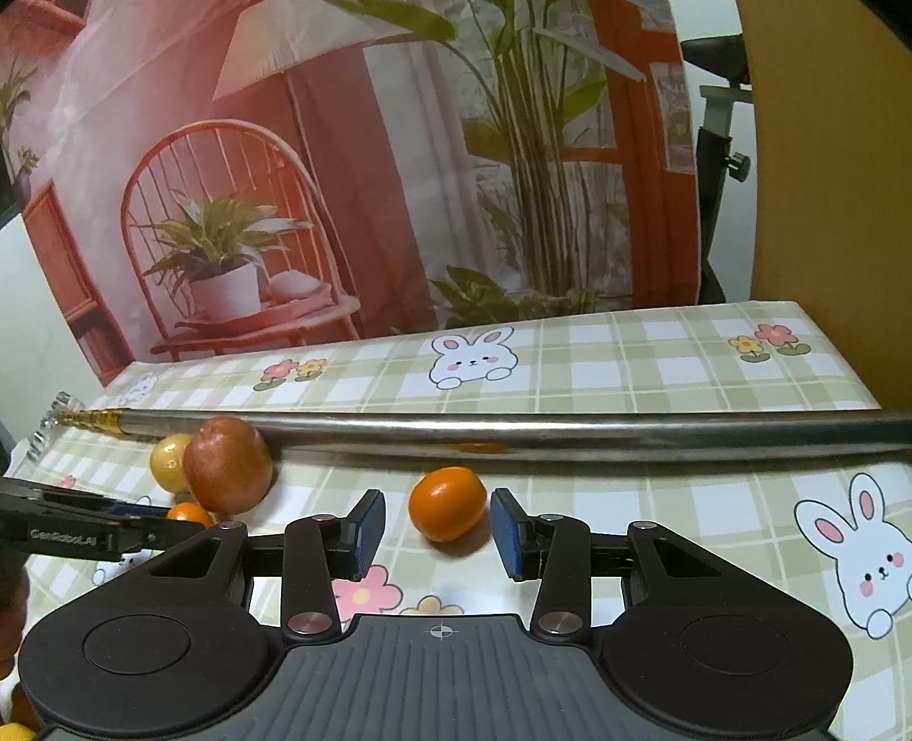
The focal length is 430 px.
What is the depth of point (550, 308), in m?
0.582
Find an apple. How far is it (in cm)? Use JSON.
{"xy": [226, 456], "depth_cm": 24.7}
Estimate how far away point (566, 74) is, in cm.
38.0
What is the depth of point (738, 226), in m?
0.657
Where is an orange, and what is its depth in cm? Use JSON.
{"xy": [448, 500], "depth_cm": 20.3}
